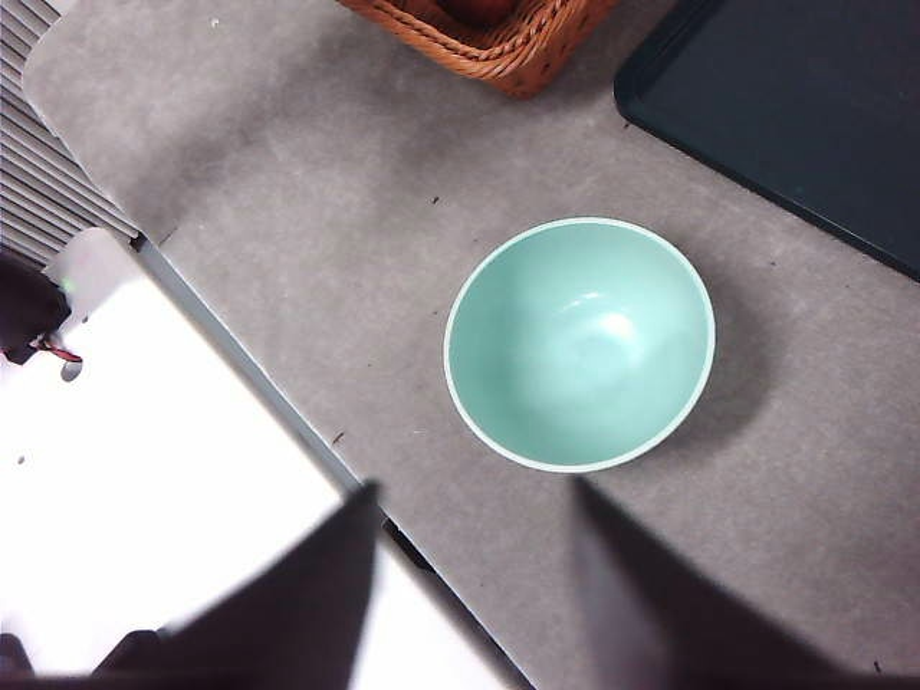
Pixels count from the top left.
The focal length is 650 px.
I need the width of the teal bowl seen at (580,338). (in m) The teal bowl seen at (580,338): about 0.123 m.
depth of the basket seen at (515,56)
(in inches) It's 13.6 in away.
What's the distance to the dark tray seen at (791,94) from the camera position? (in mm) That's 347 mm.
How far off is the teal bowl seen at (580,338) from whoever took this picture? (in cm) About 34.4 cm from the camera.
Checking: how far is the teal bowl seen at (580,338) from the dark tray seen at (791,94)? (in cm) About 17.2 cm apart.
